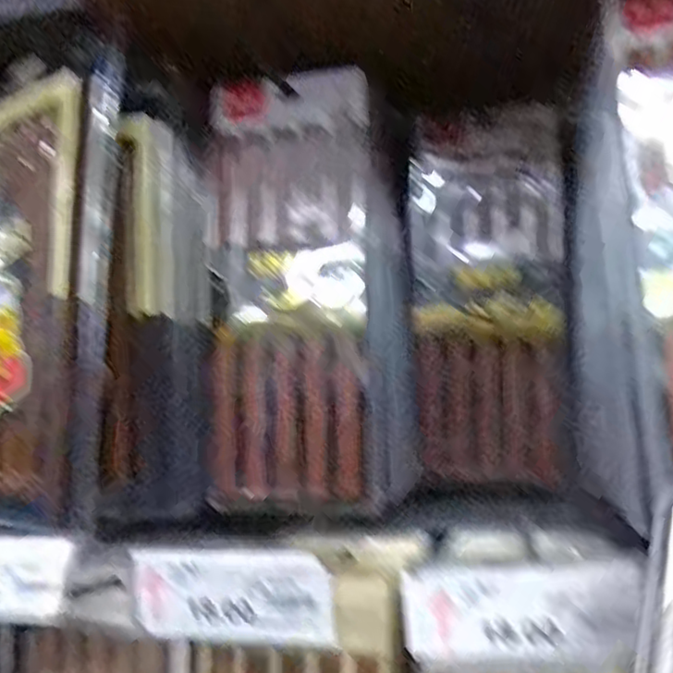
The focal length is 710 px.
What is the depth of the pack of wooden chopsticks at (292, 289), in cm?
48.2
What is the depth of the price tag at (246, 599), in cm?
33.0
